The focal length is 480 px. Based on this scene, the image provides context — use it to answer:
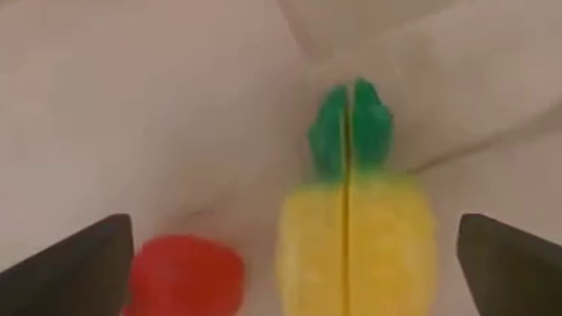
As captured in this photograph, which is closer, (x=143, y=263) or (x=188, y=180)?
(x=143, y=263)

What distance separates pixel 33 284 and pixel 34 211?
0.417 ft

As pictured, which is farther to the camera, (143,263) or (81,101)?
(81,101)

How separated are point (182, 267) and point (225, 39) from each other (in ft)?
0.263

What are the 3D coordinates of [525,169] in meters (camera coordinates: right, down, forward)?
(0.085, 0.004, 0.171)

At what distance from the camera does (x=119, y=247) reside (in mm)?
94

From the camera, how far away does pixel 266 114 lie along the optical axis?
173 millimetres

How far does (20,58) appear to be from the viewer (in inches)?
6.81

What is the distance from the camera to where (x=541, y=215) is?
0.173 meters

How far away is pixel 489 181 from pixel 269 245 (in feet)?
0.267

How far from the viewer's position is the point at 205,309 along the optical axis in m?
0.155

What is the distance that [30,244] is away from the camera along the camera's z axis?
7.20 inches

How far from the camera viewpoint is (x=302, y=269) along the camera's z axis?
5.40 inches

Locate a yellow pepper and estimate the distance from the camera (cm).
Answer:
[359, 247], 13.3 cm

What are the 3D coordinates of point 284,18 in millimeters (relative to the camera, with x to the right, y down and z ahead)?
(1, -49, 168)

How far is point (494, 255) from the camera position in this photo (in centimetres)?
9.5

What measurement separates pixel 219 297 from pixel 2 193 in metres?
0.096
